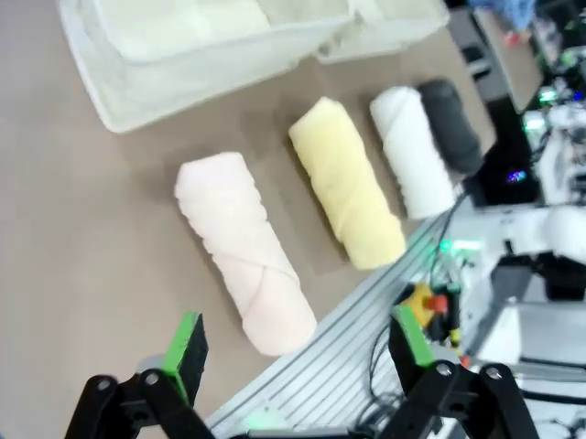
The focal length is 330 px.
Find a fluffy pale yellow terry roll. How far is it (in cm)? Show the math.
Location: (328, 145)
Edges: (311, 109), (384, 264)
Size in the image = sqrt((384 - 311)**2 + (264 - 109)**2) = 171 px
Physical size ~ 21.0 cm
Distance = focal length * physical size / size in the image = 330 * 21.0 / 171 = 40.5 cm
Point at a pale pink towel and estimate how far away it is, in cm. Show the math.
Location: (218, 197)
Edges: (218, 266), (277, 239)
Size in the image = sqrt((277 - 218)**2 + (266 - 239)**2) = 65 px
Physical size ~ 6.4 cm
Distance = focal length * physical size / size in the image = 330 * 6.4 / 65 = 32.5 cm
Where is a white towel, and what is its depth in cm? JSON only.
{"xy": [397, 112], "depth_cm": 46.3}
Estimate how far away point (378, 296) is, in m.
0.687
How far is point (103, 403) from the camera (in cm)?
7.6
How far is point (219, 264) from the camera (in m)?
0.320
